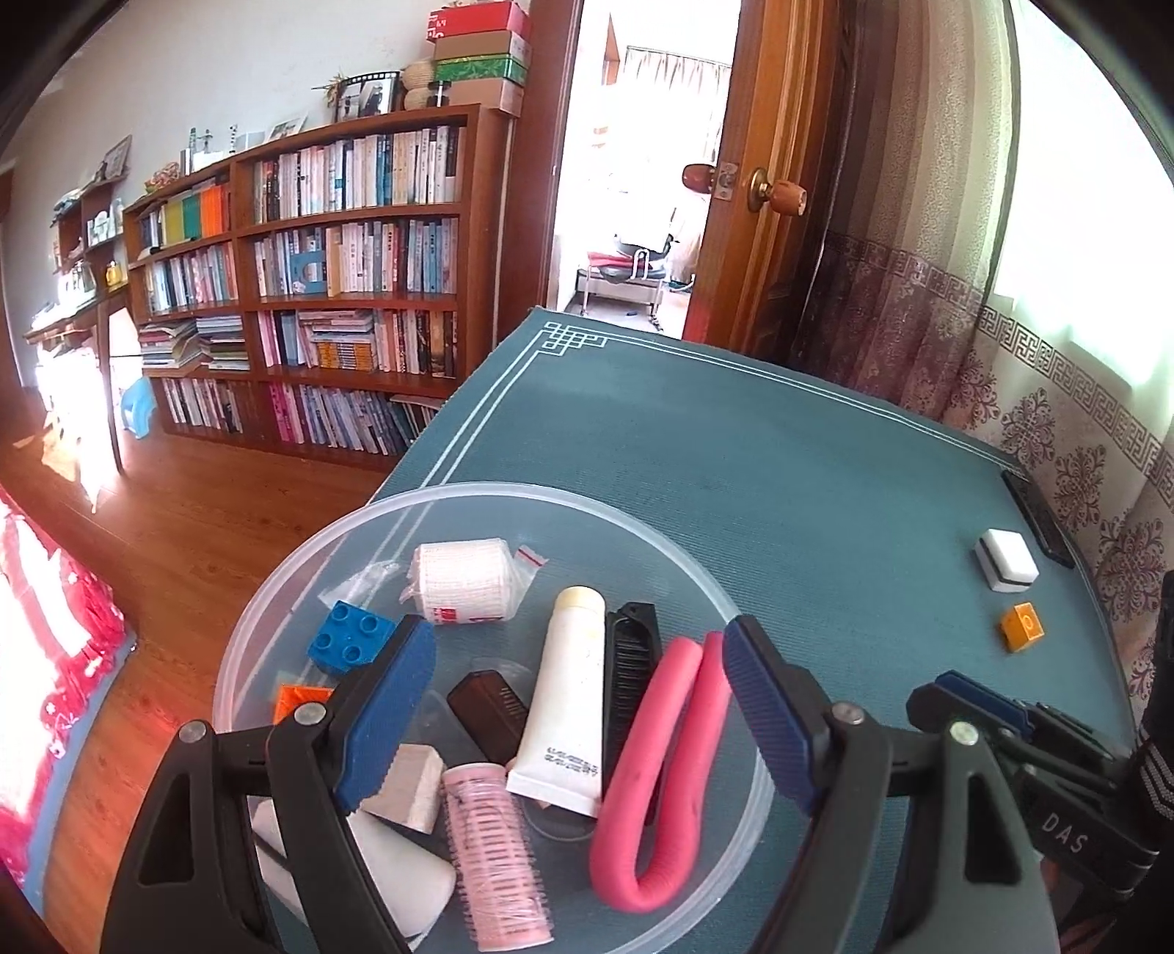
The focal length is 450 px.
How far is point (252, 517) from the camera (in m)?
1.139
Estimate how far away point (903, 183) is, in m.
0.464
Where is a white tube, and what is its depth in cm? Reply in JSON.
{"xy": [562, 705], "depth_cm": 14.8}
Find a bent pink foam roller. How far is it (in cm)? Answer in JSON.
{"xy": [635, 784], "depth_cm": 13.0}
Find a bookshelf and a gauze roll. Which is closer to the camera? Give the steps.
Bookshelf: pixel (331, 294), depth ≈ 105.2 cm
Gauze roll: pixel (467, 580), depth ≈ 18.2 cm
Compare the depths: 18.2 < 105.2
Closer: gauze roll
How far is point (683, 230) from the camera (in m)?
3.326
